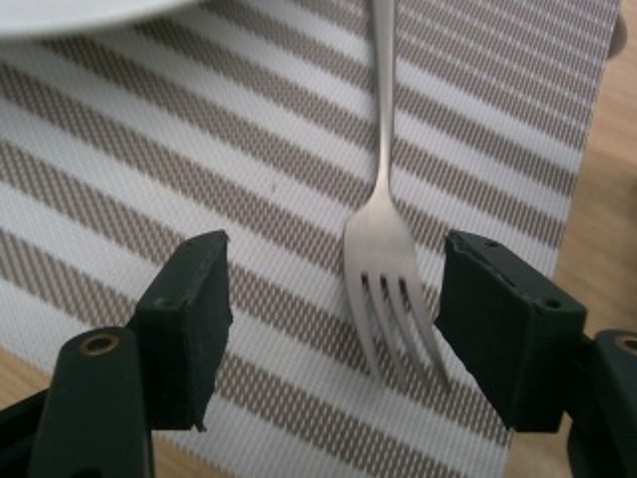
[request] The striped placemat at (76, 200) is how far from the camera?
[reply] The distance between the camera and the striped placemat at (76, 200) comes out to 12.3 centimetres.
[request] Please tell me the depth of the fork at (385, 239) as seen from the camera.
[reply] In this image, the depth of the fork at (385, 239) is roughly 13.9 centimetres.
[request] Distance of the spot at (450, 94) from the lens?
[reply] The distance between the camera and the spot at (450, 94) comes out to 16.6 centimetres.
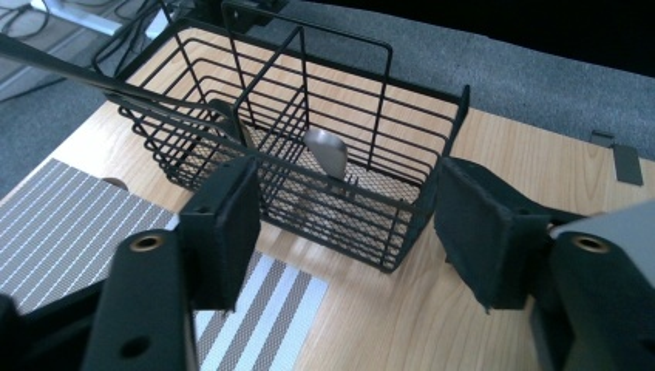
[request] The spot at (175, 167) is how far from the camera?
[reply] The distance between the camera and the spot at (175, 167) comes out to 28.5 centimetres.
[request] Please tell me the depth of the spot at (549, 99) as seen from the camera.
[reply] In this image, the depth of the spot at (549, 99) is roughly 122.5 centimetres.
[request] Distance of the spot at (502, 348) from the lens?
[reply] The distance between the camera and the spot at (502, 348) comes out to 24.3 centimetres.
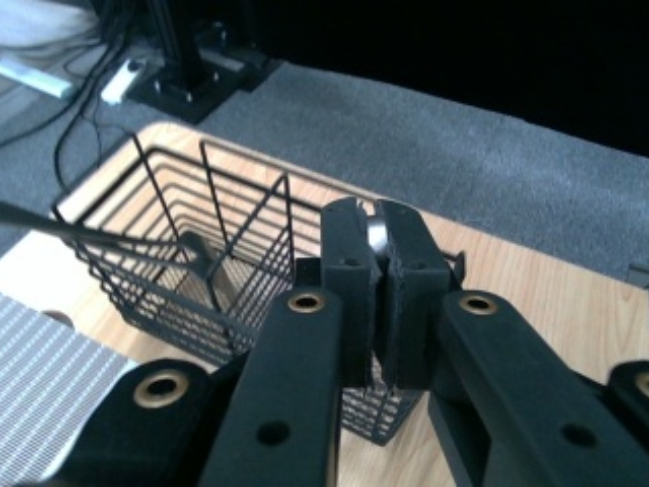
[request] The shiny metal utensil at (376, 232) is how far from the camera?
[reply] The distance between the camera and the shiny metal utensil at (376, 232) comes out to 10.2 centimetres.
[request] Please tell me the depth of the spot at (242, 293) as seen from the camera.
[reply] In this image, the depth of the spot at (242, 293) is roughly 34.8 centimetres.
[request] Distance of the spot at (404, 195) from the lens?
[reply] The distance between the camera and the spot at (404, 195) comes out to 128.0 centimetres.
